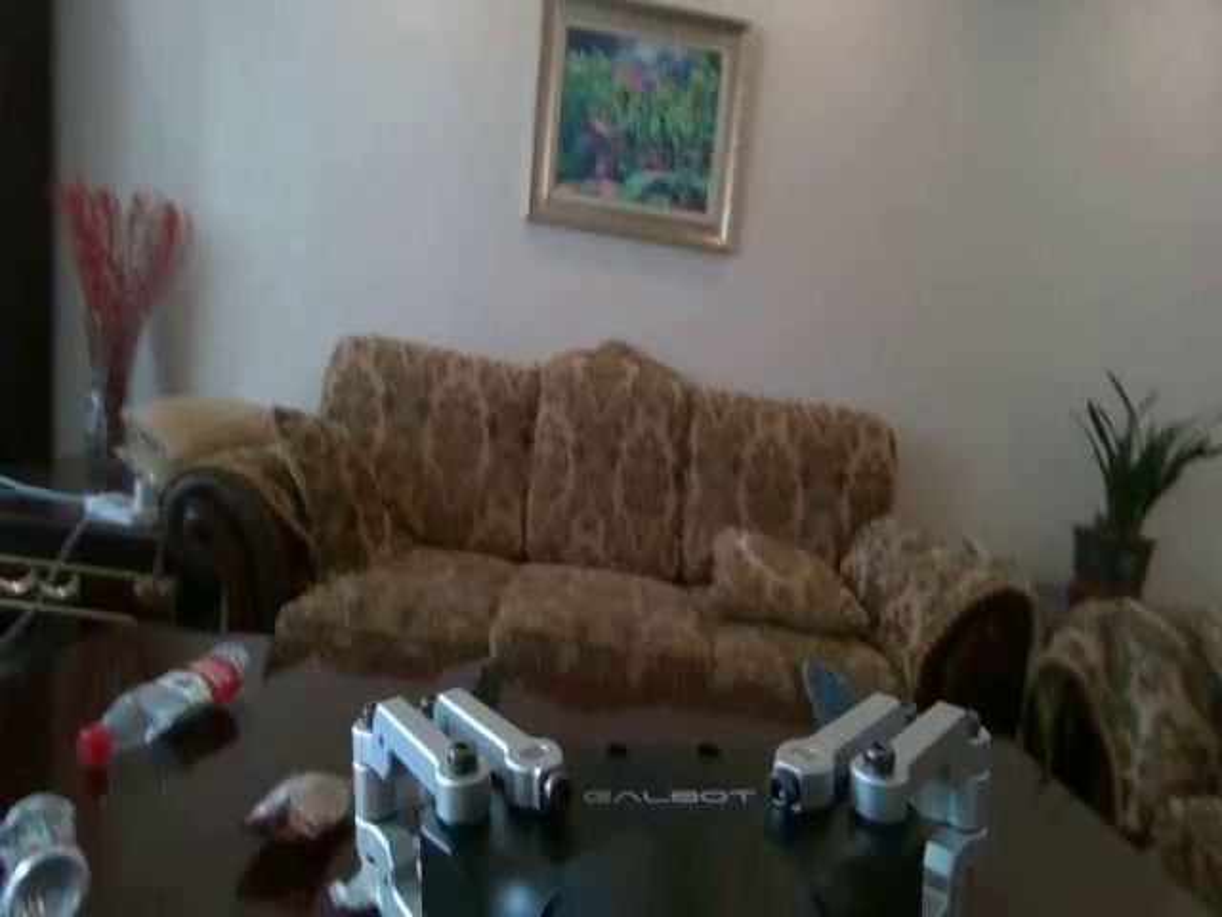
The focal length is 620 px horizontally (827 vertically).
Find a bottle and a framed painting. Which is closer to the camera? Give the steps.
Bottle: at (149, 707), depth ≈ 78.3 cm
Framed painting: at (642, 81), depth ≈ 234.3 cm
Compare the depths: 78.3 < 234.3
Closer: bottle
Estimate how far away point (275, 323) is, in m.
2.38
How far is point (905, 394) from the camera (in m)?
2.47
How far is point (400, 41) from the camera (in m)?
2.32
